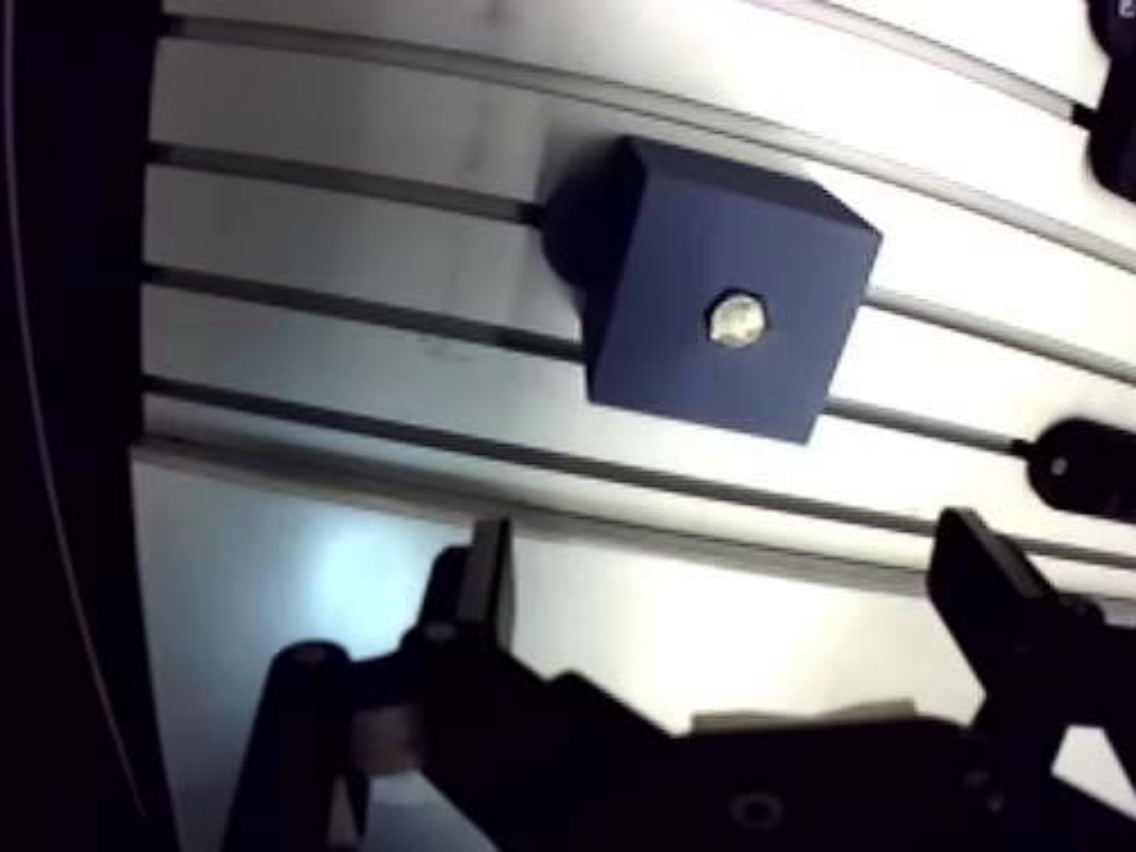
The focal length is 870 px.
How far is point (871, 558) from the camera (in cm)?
39.0
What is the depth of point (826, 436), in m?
0.357
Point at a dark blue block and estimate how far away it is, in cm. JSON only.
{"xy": [681, 229], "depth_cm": 24.2}
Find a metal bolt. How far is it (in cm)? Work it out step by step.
Location: (735, 320)
Opposite edges: (708, 320), (767, 320)
Apparent span = 767 - 708 = 59 px
Real span ≈ 1.8 cm
Depth = focal length * real span / apparent span = 870 * 1.8 / 59 = 26.5 cm
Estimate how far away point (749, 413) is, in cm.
27.1
